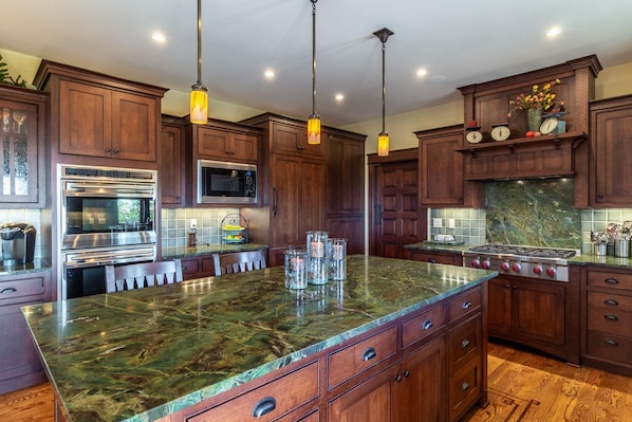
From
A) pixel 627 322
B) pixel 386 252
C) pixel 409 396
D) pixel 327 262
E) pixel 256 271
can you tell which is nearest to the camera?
pixel 409 396

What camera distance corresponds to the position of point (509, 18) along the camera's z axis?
263cm

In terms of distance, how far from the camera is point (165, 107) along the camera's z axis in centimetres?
415

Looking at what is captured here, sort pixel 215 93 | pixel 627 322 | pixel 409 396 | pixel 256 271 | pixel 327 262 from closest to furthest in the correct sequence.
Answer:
pixel 409 396, pixel 327 262, pixel 256 271, pixel 627 322, pixel 215 93

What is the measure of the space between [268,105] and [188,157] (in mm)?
1426

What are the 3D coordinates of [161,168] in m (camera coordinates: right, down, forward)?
(-1.59, -0.43, 3.61)

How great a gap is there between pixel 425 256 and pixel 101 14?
3.75 m

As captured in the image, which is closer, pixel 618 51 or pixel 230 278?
pixel 230 278

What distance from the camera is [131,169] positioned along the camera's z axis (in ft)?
10.6

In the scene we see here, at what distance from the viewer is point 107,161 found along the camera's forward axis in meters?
3.09

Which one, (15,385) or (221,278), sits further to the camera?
(15,385)

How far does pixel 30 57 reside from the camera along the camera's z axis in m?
3.21

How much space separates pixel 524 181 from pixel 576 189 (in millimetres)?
621

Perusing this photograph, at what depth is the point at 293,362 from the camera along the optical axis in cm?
109

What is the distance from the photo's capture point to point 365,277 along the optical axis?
7.27 feet

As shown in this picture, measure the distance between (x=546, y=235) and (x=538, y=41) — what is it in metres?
1.99

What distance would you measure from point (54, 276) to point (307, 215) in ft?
9.08

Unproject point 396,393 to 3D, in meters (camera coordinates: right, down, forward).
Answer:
(0.37, 0.83, 1.60)

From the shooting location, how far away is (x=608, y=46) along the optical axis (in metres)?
3.08

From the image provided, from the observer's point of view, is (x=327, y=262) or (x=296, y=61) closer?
(x=327, y=262)

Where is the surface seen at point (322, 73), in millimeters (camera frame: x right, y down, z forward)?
(70, -1427, 3677)

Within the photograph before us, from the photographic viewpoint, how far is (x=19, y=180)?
2.91 metres

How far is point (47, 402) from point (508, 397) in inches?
134
